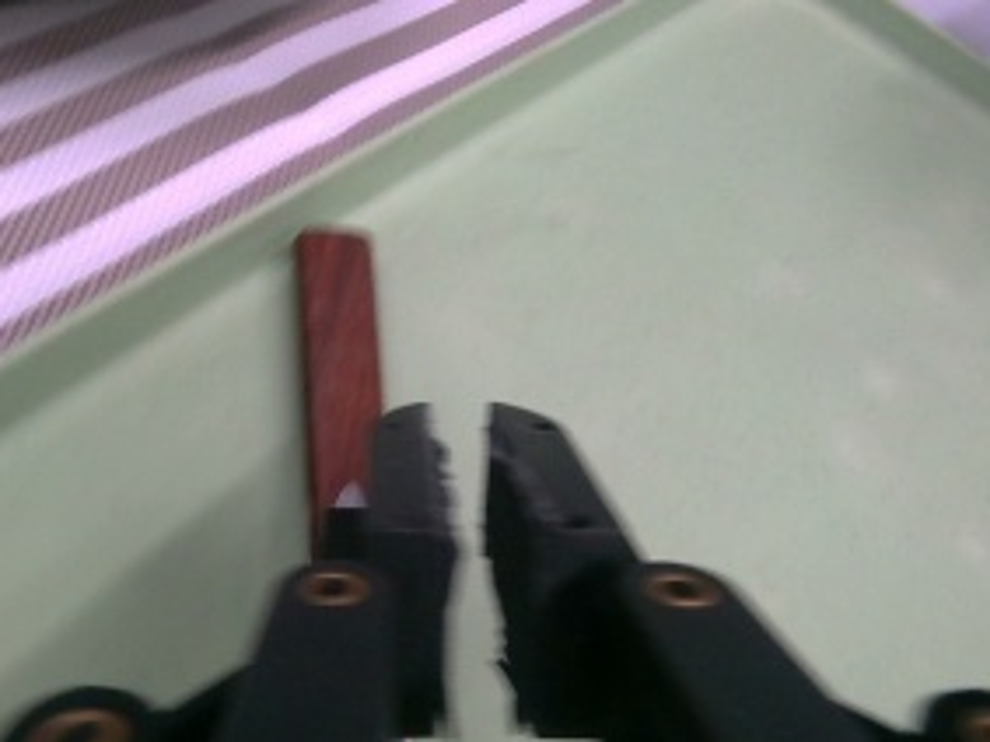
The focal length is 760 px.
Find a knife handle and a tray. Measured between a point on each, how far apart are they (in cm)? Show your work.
Knife handle: pixel (337, 351), depth ≈ 14.8 cm
Tray: pixel (788, 264), depth ≈ 20.1 cm
Difference in the image plane ≈ 11.9 cm
Depth difference = 20.1 − 14.8 = 5.3 cm
Straight-line distance = √(difference in the image plane² + depth difference²) = √(11.9² + 5.3²) = 13.0 cm
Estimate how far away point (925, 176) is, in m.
0.235
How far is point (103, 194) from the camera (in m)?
0.166
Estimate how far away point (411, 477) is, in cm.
8.4
